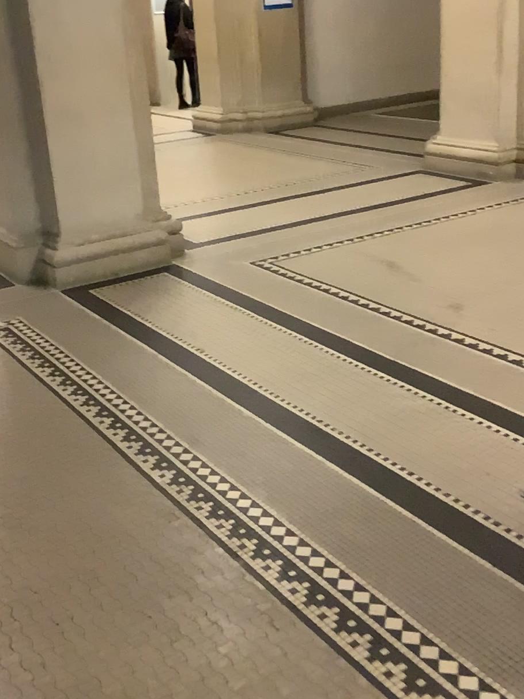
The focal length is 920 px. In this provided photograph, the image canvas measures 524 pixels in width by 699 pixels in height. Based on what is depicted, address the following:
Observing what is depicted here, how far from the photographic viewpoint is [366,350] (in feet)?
12.7

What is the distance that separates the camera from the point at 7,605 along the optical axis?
94.7 inches

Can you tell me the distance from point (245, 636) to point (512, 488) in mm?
982

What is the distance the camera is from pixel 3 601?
242 centimetres

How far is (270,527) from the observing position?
8.80ft

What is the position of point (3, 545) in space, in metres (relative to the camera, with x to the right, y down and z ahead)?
(-0.74, 0.56, 2.67)

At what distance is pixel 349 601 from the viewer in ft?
7.68

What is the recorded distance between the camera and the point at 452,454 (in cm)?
299

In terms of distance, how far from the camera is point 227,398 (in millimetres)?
3525

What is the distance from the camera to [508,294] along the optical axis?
14.2 feet

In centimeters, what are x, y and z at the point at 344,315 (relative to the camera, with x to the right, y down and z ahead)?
(38, -16, 428)

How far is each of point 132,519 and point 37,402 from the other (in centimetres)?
101

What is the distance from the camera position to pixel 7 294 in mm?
4910

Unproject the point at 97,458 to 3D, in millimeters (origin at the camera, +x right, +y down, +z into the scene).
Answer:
(-555, 367, 3142)

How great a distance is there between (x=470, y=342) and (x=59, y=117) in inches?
99.6
